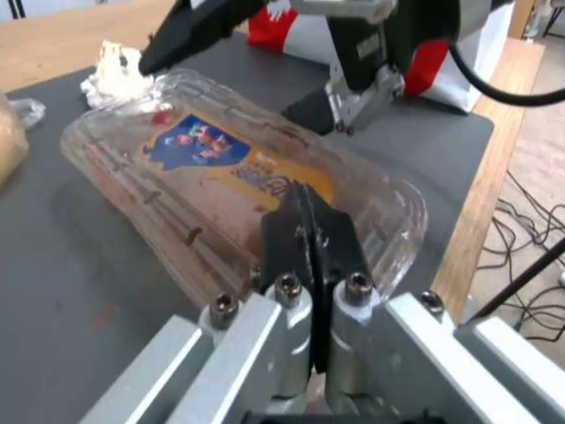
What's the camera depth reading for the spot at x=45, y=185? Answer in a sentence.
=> It's about 21.7 cm away.
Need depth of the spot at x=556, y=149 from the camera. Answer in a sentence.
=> Its depth is about 190.2 cm.
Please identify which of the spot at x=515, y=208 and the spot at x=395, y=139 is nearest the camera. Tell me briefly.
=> The spot at x=395, y=139, it seems.
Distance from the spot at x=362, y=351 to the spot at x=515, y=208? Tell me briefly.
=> Roughly 175.9 cm.
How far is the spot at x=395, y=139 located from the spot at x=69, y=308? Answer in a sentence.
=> My estimate is 26.0 cm.
